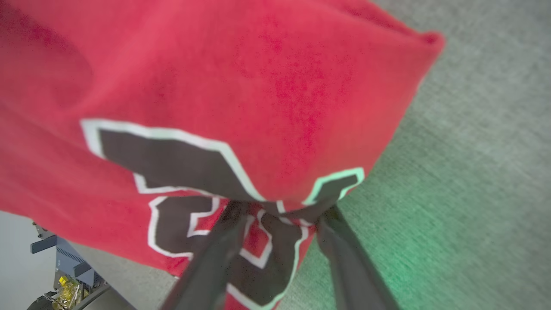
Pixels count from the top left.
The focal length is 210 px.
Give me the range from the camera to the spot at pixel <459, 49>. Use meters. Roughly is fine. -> 0.07 m.
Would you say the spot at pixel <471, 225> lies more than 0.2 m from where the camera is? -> No.
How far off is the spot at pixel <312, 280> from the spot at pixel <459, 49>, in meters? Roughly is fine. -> 0.10 m.
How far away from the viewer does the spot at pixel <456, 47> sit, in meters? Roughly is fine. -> 0.07 m.
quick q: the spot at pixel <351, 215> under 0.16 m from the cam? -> Yes.
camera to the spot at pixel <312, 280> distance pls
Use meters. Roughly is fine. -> 0.10 m.
